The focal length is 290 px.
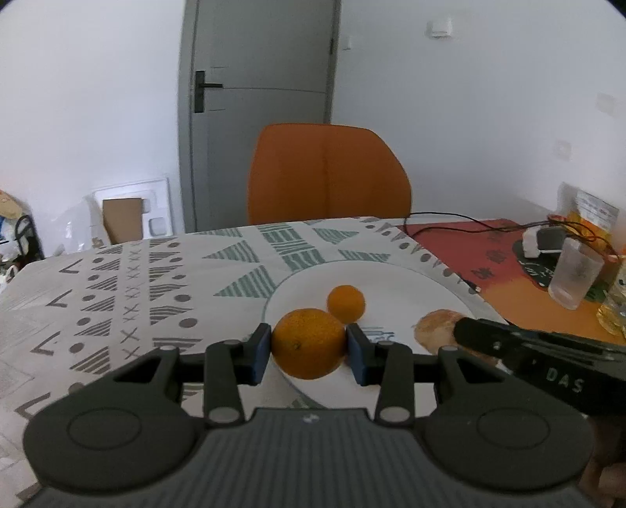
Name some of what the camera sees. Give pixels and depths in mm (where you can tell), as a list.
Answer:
- white plate [395,278]: 322 mm
- patterned white cloth [129,289]: 306 mm
- orange chair [327,172]: 774 mm
- smaller orange [345,304]: 278 mm
- frosted glass [573,278]

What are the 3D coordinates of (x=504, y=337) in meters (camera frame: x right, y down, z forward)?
(0.109, 0.043, 0.134)

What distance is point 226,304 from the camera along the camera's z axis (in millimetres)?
302

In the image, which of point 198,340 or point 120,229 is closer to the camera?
point 198,340

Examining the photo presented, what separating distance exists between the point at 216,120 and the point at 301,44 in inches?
26.08

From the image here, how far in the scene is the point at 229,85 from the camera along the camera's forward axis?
4.294ft

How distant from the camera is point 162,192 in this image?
143.0 cm

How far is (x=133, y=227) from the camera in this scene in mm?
1398

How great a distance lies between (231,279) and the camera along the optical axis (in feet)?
1.12

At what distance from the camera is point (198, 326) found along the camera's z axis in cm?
26.8

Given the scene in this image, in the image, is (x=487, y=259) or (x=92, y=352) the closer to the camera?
(x=92, y=352)

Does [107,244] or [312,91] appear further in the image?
[312,91]

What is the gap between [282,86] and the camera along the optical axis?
142.0cm

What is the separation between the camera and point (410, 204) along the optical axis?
0.79m

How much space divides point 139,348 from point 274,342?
181 millimetres

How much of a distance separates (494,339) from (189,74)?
1.63m

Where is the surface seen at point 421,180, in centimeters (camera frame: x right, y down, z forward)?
(44.7, -32.5, 108.4)

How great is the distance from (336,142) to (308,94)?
3.210ft
